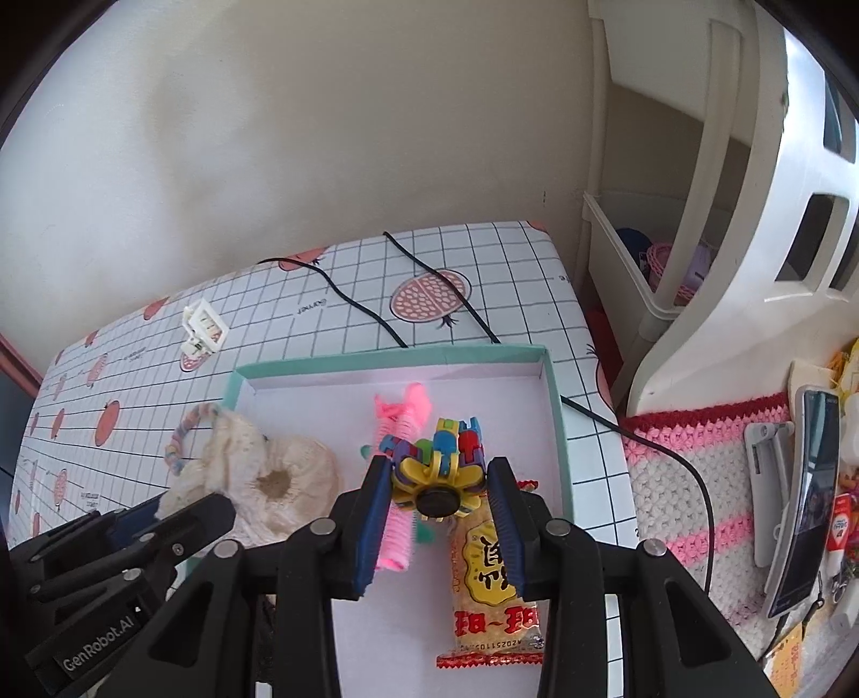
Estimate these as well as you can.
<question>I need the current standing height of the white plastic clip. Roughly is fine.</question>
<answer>5 cm</answer>
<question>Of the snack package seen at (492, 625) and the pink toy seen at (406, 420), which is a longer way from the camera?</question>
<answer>The pink toy</answer>
